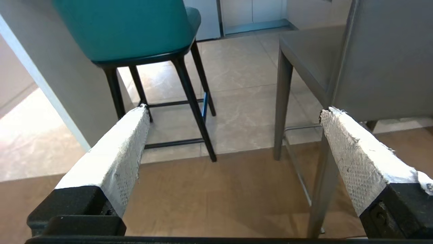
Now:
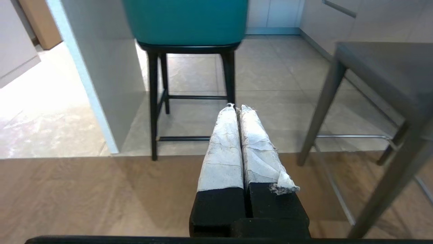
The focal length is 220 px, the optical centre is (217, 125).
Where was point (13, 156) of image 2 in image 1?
[9, 178]
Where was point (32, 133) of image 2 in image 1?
[28, 154]
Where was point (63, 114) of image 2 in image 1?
[56, 134]
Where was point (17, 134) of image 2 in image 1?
[14, 157]
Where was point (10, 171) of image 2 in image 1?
[6, 192]
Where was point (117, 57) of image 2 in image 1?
[91, 75]
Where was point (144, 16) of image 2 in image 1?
[86, 36]
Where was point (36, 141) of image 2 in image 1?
[30, 162]
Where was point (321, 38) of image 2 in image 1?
[306, 26]
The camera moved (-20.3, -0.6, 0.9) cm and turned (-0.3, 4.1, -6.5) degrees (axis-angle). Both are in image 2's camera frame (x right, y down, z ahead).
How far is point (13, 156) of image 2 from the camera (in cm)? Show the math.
Match in image 1: (9, 178)
Lens distortion: small
Without the rotation = (9, 178) rotated by (0.3, -4.1, 6.5) degrees = (-28, 154)
Parallax in x = -28 − 13 = -41 px
Pixels from centre = -28 − 217 = -245 px
Depth = (focal length × move right − pixels from centre × move ahead) / parallax = (220 × (-20.3) − (-245) × 0.9) / (-41) = (-4466 − (-220.5)) / (-41) = -4245.5 / (-41) = 103.5 cm
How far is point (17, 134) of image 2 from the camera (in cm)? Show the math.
Match in image 1: (14, 157)
Lens distortion: small
Without the rotation = (14, 157) rotated by (0.3, -4.1, 6.5) degrees = (-20, 132)
Parallax in x = -20 − 17 = -37 px
Pixels from centre = -20 − 217 = -237 px
Depth = (focal length × move right − pixels from centre × move ahead) / parallax = (220 × (-20.3) − (-237) × 0.9) / (-37) = (-4466 − (-213.3)) / (-37) = -4252.7 / (-37) = 114.9 cm
